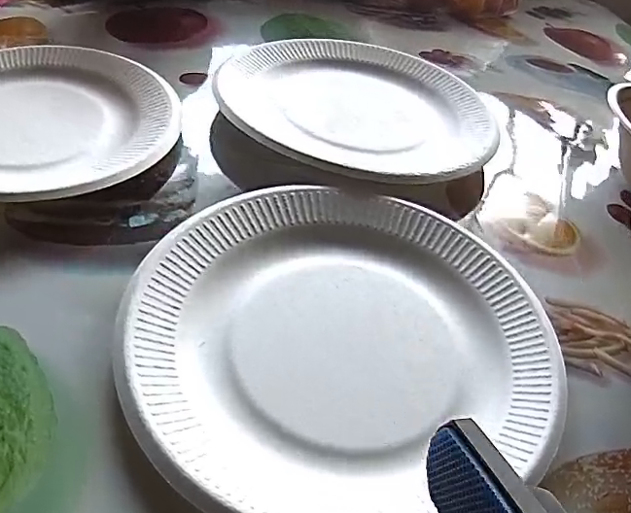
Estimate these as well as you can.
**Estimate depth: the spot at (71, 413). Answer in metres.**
0.19 metres

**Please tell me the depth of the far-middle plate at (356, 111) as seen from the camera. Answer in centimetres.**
36 centimetres

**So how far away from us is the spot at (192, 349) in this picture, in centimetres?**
22 centimetres

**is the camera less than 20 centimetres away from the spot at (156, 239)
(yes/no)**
No

